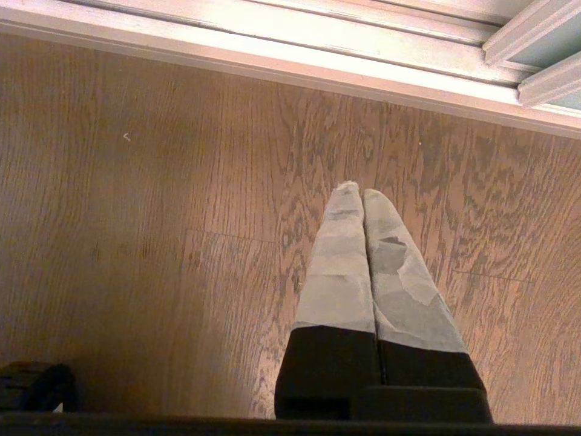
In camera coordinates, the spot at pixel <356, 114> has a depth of 530 millimeters.
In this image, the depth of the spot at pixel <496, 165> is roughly 529 millimeters.
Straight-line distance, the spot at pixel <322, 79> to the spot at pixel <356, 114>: 67 millimeters.
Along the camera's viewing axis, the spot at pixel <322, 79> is 504 millimeters out.
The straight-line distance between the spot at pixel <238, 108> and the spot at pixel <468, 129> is 318 millimeters.
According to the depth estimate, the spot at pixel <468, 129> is 526 millimeters from the camera.
